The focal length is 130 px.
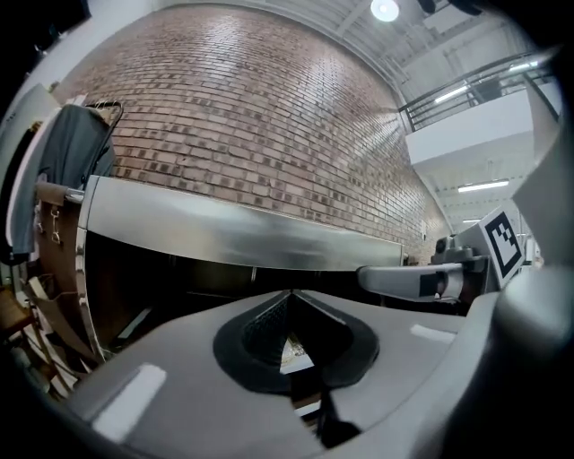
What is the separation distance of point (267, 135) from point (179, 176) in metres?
0.55

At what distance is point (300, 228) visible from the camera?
21.1 cm

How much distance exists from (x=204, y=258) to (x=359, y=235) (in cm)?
28.0

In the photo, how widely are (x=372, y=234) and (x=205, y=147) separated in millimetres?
1386

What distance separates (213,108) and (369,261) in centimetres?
107.5

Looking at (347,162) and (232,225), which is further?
(347,162)

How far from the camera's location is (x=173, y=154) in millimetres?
532

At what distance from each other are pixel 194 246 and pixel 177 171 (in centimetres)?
66.3

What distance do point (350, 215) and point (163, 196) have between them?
1.06 meters

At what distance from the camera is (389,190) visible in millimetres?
1286

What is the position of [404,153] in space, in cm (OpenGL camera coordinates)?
(186.0, 116.7, -163.1)

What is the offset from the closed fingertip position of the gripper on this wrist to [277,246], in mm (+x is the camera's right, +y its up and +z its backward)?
(-23, 23, -85)

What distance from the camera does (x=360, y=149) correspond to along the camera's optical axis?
110.4 centimetres

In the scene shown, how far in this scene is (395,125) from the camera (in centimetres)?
164.8

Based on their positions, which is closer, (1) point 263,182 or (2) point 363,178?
(1) point 263,182

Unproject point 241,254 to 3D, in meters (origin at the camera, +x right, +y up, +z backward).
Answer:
(-0.062, -0.038, -0.174)

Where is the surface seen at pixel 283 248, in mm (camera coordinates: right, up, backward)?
(-7, -34, -198)

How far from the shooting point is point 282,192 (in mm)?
764

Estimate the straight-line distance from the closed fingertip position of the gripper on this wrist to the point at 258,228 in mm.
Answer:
103

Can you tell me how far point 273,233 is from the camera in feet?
0.63

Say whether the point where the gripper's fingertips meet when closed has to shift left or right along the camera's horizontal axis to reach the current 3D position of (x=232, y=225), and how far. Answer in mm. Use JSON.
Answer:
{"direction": "left", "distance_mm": 81}

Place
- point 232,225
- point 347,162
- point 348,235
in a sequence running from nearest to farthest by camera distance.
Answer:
point 232,225 < point 348,235 < point 347,162

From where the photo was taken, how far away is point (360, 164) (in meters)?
1.08

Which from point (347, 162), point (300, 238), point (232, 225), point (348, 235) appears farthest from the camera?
point (347, 162)

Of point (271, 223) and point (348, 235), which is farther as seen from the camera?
point (348, 235)

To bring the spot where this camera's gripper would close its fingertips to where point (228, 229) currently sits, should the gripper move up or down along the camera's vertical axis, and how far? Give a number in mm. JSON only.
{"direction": "up", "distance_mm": 50}

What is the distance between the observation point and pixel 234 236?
17.1 centimetres
